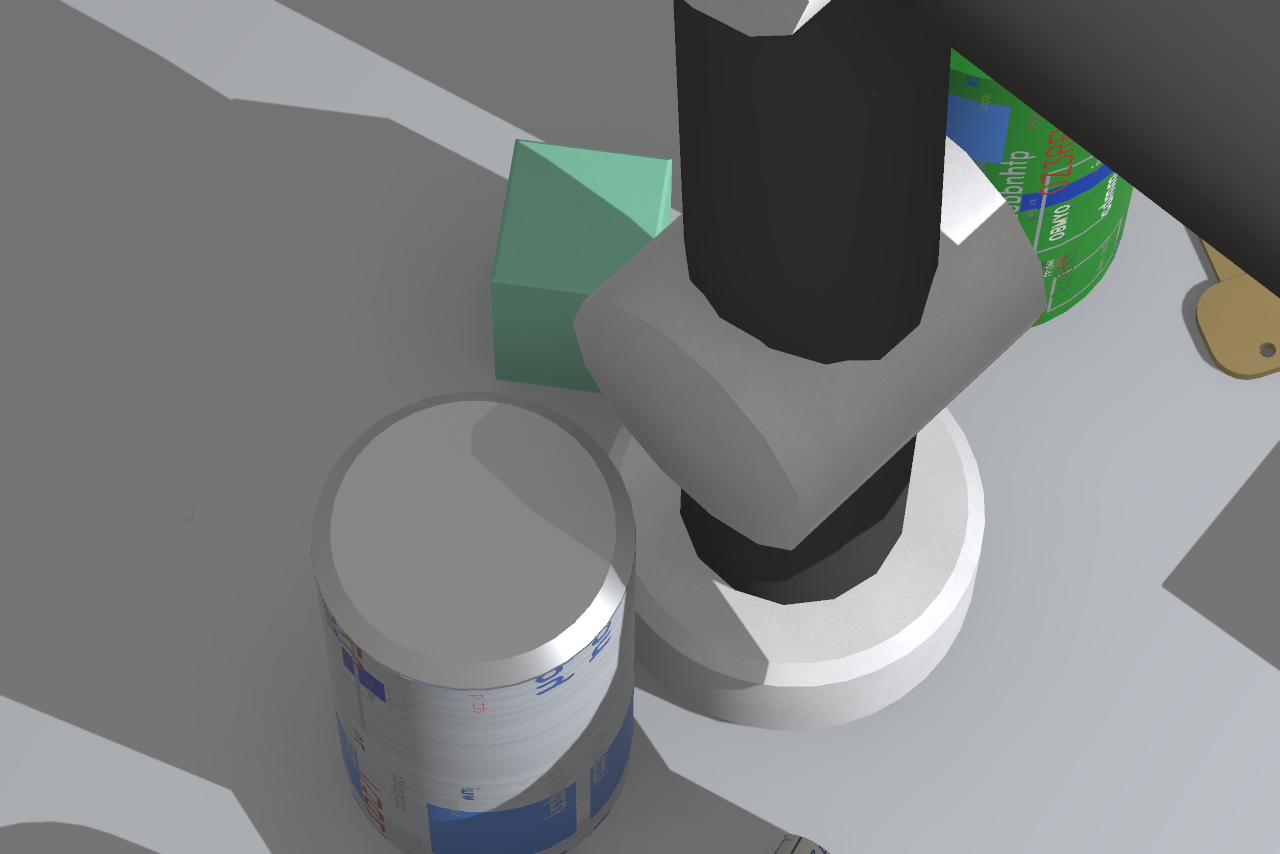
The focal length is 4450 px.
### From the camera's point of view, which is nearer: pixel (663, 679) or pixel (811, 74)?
pixel (811, 74)

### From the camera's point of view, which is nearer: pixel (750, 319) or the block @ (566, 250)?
pixel (750, 319)

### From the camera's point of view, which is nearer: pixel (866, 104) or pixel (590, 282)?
pixel (866, 104)

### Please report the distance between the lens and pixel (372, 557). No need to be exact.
900 millimetres

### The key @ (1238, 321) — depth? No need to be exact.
1056 millimetres

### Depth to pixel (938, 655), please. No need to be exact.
1012 millimetres

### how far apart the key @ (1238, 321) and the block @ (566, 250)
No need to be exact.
167 millimetres

